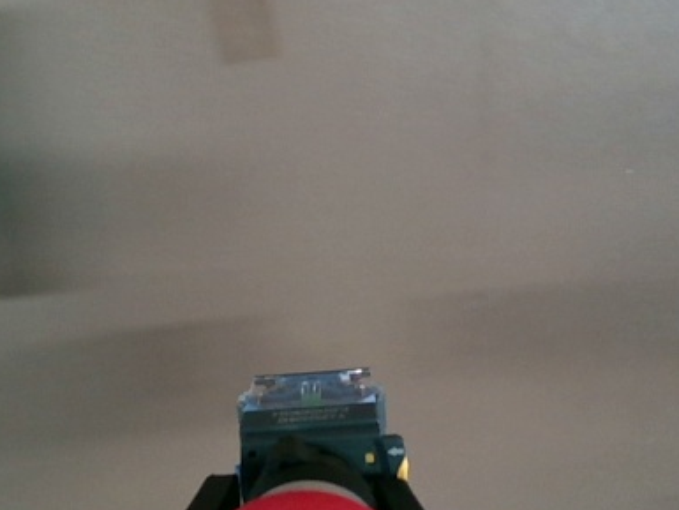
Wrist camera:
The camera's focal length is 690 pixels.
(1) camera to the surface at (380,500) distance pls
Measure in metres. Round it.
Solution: 0.15m
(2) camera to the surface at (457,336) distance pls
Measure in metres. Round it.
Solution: 0.30m
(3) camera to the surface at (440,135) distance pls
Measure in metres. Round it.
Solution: 0.28m
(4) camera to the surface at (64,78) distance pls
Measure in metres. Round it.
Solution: 0.26m
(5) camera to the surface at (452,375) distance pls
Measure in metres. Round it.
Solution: 0.31m
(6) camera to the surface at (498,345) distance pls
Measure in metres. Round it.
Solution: 0.30m
